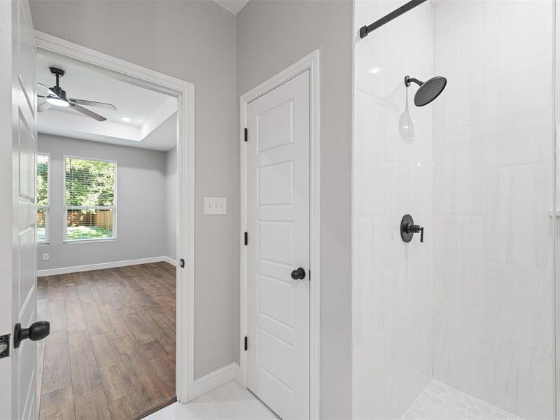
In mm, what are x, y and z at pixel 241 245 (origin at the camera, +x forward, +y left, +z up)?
(1970, 282, -265)

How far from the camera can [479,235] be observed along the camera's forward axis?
171 cm

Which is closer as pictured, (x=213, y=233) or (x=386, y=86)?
(x=386, y=86)

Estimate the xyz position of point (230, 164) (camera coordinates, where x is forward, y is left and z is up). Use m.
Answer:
(2.05, 0.38, 0.36)

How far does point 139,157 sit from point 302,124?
6058 mm

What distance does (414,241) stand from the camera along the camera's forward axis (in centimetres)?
172

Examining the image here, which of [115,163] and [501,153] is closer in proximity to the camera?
[501,153]

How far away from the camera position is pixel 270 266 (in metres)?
1.73

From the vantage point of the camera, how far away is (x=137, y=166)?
6370 mm

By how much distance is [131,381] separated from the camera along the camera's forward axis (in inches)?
81.0

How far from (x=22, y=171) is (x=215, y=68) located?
146 centimetres

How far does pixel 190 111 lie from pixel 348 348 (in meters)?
1.76

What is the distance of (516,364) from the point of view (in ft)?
5.07

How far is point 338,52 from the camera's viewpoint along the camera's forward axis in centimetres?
130

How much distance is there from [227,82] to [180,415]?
2335mm

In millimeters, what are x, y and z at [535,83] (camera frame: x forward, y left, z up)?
(1484, -1525, 752)

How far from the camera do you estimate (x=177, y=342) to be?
1.86m

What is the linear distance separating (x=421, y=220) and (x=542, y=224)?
0.63 meters

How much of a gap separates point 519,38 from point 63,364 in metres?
4.17

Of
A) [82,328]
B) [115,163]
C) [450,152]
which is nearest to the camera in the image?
[450,152]

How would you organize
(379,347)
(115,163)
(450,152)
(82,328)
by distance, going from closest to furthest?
(379,347)
(450,152)
(82,328)
(115,163)

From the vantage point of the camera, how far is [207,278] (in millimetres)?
1925

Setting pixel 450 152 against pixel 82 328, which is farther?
pixel 82 328
